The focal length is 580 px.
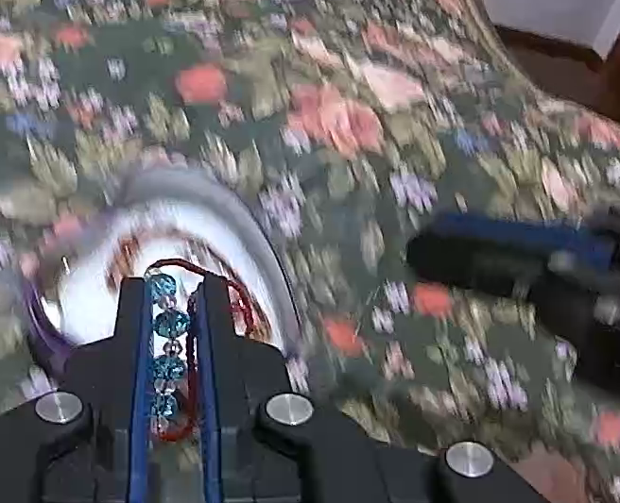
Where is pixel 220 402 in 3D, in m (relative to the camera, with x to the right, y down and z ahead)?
(-0.013, 0.023, 0.085)

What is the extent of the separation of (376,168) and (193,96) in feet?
0.346

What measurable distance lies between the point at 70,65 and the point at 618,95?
7.609 feet

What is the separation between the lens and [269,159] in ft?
0.952

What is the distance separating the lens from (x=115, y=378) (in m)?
0.088

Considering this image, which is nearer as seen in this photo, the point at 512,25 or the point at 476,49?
the point at 476,49

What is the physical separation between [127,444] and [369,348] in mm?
191

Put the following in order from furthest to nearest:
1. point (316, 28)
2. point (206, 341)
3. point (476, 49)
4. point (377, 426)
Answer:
1. point (476, 49)
2. point (316, 28)
3. point (377, 426)
4. point (206, 341)

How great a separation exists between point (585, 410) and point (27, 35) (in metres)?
0.376

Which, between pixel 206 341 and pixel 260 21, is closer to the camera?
pixel 206 341

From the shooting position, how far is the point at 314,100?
32.3 cm

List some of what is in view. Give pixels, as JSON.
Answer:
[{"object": "beaded red bracelet", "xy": [169, 355]}]

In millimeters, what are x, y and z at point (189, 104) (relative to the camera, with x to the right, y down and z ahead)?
(-63, -78, 296)

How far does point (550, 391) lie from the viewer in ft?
0.923

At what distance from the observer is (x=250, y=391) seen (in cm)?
8.9

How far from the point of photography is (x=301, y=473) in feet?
0.253

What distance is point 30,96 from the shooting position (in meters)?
0.269

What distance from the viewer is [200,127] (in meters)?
0.291
